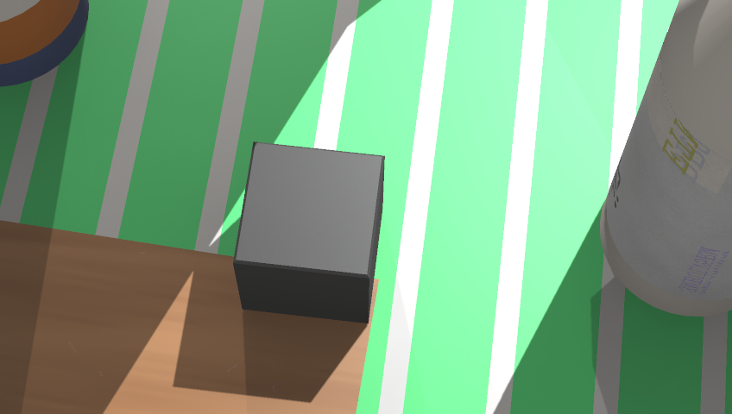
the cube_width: 4.2 cm
